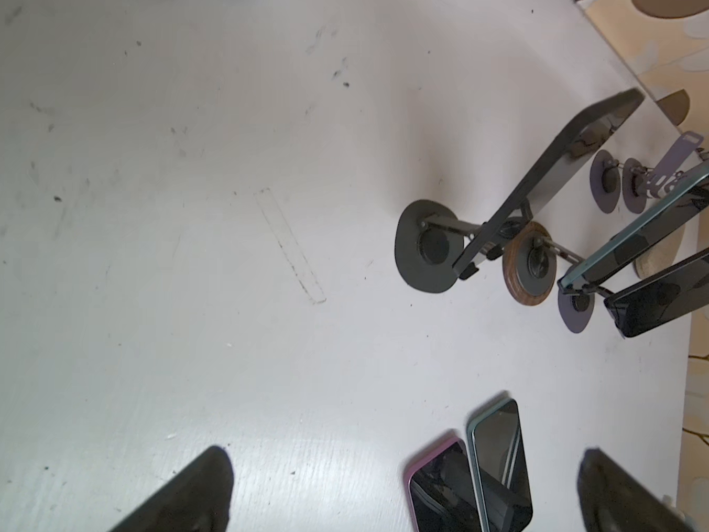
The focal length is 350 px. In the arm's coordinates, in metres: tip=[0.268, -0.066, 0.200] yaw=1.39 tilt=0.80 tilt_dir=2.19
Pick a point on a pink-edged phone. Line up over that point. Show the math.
Pink-edged phone: pixel (436, 476)
Spot straight below the gripper: (251, 363)
Offset right in the image ≈ 0.161 m
Offset up in the image ≈ -0.113 m
Image right, in the arm's axes = (cos(yaw), sin(yaw)) = (cos(1.39), sin(1.39)) = (0.180, 0.984)
Image up, in the arm's axes = (-sin(yaw), cos(yaw)) = (-0.984, 0.180)
Move = offset right × image right + offset up × image up = 0.161 × (0.180, 0.984) + (-0.113) × (-0.984, 0.180) = (0.140, 0.138) m
Goal = tip + move = (0.268, -0.066) + (0.140, 0.138) = (0.408, 0.072) m
Length of the move = √(0.140² + 0.138²) = 0.197 m
Lined up to begin with (within 0.02 m)? 0.197 ≥ 0.02, so no
